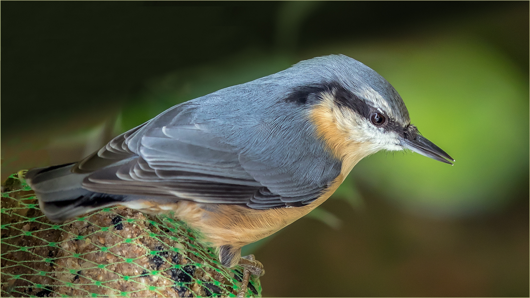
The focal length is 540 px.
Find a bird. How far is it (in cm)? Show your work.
Location: (241, 153)
Opposite edges: (41, 207), (407, 112)
Apparent size = √((407 − 41)² + (207 − 112)²) = 378 px
Physical size ≈ 11.8 cm
Depth = focal length × physical size ÷ apparent size = 540 × 11.8 ÷ 378 = 16.9 cm
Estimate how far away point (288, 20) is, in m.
0.227
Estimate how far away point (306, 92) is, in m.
0.170
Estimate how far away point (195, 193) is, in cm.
15.7
